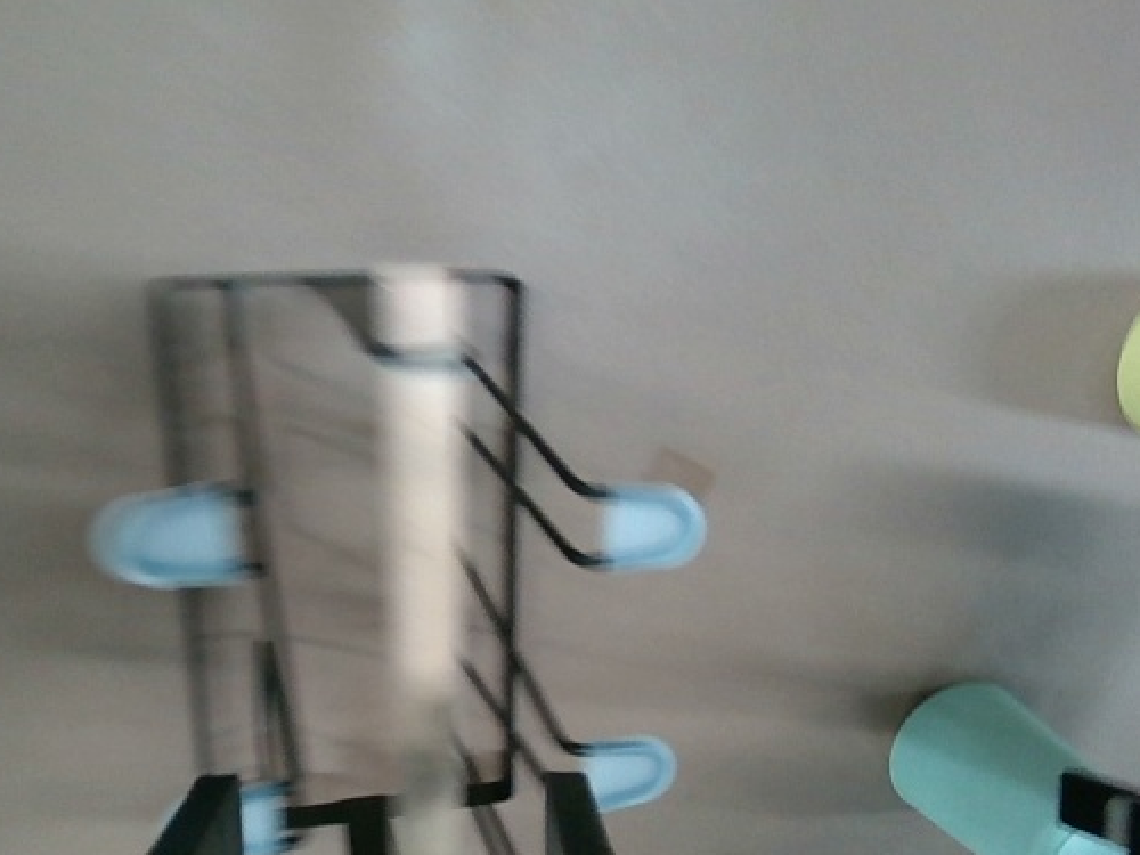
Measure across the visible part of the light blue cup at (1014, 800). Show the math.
True size: about 6.3 cm
Opposite edges: (975, 852), (1062, 740)
Size in the image = sqrt((1062 - 975)^2 + (852 - 740)^2) = 142 px
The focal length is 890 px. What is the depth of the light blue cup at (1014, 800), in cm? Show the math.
Depth = focal length * true size / size in the image = 890 * 6.3 / 142 = 39.5 cm
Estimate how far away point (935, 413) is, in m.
0.390
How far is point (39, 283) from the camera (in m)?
0.304
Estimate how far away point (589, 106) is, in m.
0.323
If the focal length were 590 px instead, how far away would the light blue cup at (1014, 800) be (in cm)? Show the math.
Depth = focal length * true size / size in the image = 590 * 6.3 / 142 = 26.2 cm
